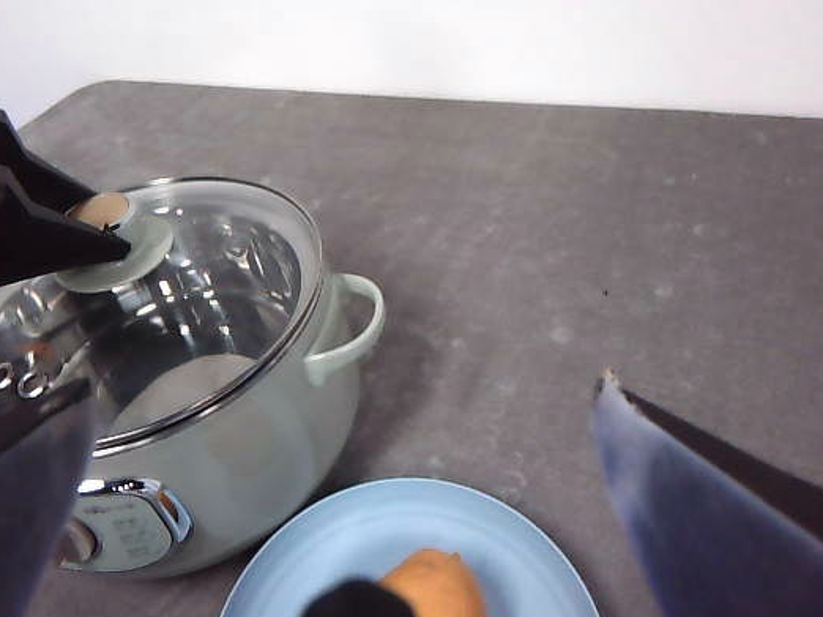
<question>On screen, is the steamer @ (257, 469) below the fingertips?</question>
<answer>yes</answer>
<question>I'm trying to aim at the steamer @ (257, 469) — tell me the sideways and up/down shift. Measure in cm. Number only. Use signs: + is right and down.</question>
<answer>-5, +17</answer>
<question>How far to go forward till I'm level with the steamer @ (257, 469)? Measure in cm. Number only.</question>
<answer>21</answer>
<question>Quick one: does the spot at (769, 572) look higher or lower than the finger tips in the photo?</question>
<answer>lower</answer>
